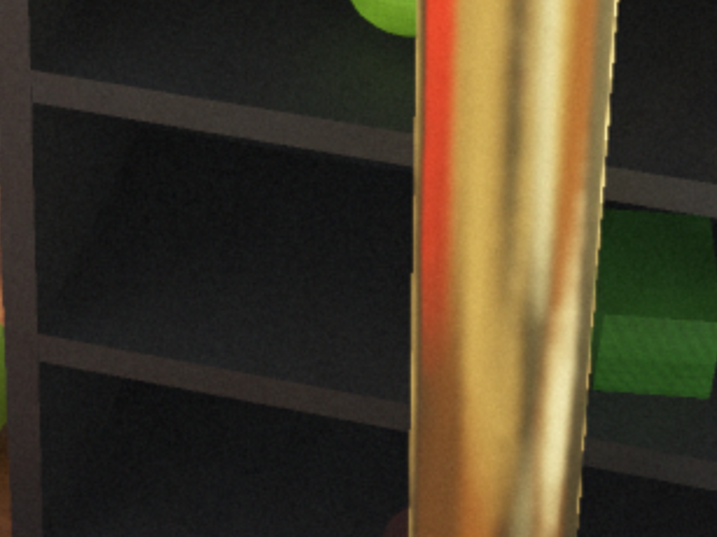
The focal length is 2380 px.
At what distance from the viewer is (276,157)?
1.236 m

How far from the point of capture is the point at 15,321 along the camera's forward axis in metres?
1.109

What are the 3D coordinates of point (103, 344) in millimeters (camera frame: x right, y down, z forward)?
(-119, 36, 1109)

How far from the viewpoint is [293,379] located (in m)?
1.098

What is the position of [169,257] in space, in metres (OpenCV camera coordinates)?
(-0.092, -0.005, 1.163)

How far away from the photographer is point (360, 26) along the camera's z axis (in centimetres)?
106.3

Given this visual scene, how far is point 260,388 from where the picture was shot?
1103 millimetres

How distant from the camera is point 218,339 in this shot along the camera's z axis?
1.117 metres

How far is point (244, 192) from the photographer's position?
121.0 cm

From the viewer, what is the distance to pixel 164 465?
126.2cm

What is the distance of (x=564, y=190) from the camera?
34.74 inches
